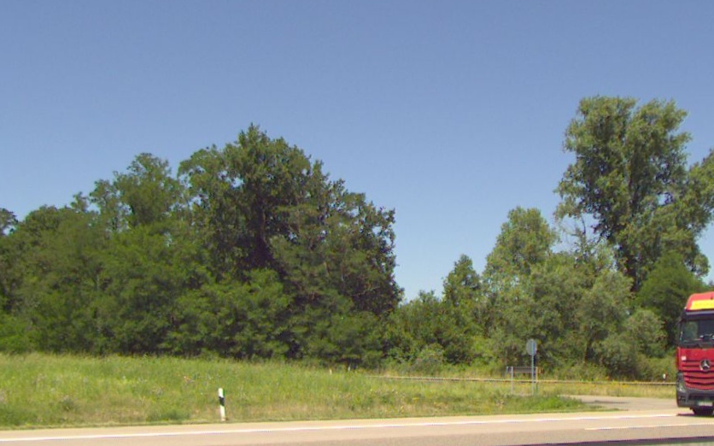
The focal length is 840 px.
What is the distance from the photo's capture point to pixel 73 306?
76008mm

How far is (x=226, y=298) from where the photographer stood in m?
74.6

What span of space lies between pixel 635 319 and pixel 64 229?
167 ft

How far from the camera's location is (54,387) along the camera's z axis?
1082 inches

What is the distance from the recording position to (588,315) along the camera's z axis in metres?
71.9

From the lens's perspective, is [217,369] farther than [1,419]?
Yes

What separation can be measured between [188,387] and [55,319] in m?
50.1

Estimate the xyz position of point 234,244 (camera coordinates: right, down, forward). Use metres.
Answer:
(-11.49, 1.95, 78.18)

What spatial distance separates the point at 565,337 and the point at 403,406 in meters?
52.5

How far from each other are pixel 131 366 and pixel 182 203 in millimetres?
48826

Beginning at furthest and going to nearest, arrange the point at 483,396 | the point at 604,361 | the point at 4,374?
the point at 604,361 → the point at 483,396 → the point at 4,374

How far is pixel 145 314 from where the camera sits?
243ft

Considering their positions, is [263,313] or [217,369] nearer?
[217,369]

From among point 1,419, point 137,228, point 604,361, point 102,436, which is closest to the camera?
point 102,436

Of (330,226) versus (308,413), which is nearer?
(308,413)

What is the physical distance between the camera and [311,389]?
32.0 m

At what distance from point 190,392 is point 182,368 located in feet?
13.9

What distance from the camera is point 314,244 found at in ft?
261

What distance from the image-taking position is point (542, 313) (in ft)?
238

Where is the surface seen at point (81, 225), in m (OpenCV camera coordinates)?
(-25.80, 0.20, 78.44)

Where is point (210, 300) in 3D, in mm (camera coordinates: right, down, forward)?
(-13248, 6710, 75291)

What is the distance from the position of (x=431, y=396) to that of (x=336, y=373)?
423 cm

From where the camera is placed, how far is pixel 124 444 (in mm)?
14029
